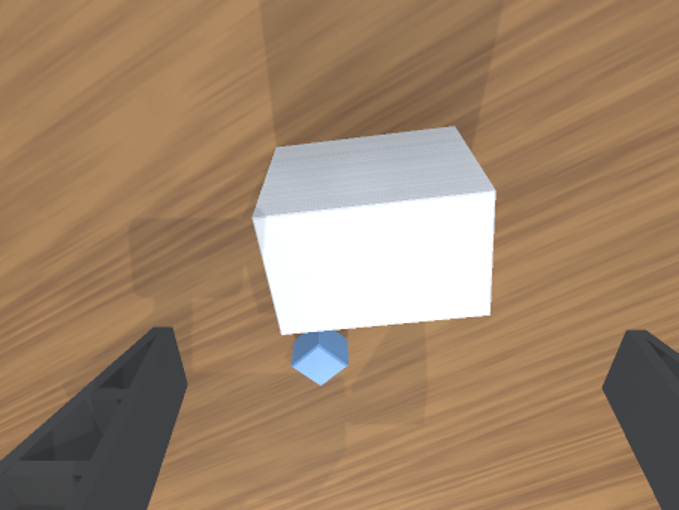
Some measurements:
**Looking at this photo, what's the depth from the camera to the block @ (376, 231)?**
Maybe 0.135 m.

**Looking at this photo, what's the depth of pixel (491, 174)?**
Maybe 0.186 m.

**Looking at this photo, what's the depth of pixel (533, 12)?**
Maybe 0.157 m.

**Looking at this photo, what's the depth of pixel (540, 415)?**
Maybe 0.258 m.

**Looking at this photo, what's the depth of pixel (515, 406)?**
Maybe 0.254 m.

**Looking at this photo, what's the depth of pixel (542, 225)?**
Maybe 0.198 m.

